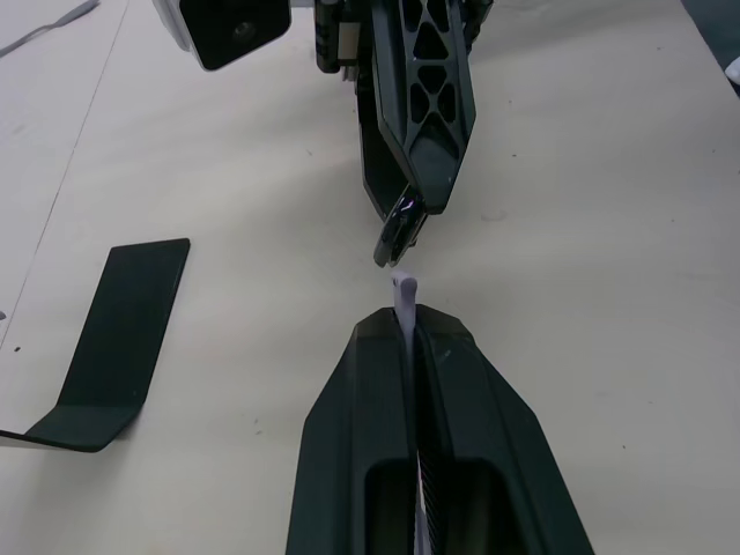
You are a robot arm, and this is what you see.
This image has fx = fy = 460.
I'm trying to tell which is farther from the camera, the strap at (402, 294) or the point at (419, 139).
the point at (419, 139)
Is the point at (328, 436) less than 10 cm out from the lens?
yes
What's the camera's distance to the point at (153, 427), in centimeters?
22.6 cm
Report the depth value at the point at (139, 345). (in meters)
0.253 m
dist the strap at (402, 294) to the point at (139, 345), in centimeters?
21.4 cm
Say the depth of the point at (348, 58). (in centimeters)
16.4 cm
